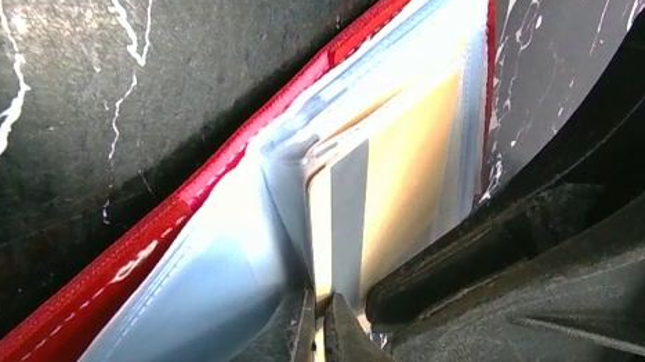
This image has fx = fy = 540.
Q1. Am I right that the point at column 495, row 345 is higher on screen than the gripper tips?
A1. no

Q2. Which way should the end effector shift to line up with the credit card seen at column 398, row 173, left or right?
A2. right

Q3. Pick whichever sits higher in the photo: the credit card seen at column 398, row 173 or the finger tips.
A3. the credit card seen at column 398, row 173

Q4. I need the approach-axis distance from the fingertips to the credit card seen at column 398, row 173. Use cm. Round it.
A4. 2

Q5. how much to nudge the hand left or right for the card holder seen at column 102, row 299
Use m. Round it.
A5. left by 0.04

